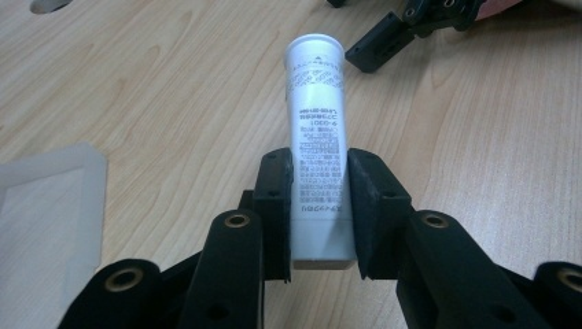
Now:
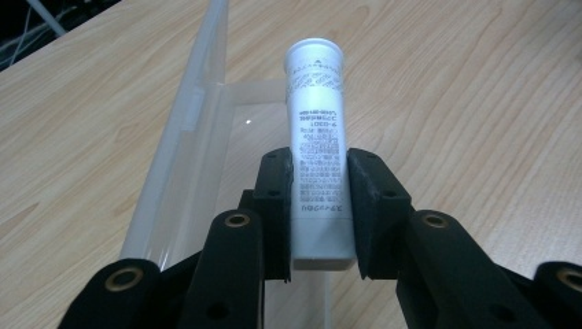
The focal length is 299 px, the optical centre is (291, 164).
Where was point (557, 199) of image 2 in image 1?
hidden
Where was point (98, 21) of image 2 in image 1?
out of view
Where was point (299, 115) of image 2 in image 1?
moved
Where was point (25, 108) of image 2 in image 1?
out of view
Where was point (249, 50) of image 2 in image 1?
[31, 115]
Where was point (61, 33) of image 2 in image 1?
out of view
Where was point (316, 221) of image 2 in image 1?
moved
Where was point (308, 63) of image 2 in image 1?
moved
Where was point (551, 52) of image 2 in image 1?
hidden
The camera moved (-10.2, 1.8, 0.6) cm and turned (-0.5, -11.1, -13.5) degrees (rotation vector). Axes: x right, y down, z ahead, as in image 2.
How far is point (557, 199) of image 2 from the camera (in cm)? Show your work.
Match in image 1: hidden, so can't triangulate
Depth by eye ≈ 15.0 cm
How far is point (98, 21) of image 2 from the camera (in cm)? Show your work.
Match in image 1: out of view, so can't triangulate
Depth by eye ≈ 32.3 cm
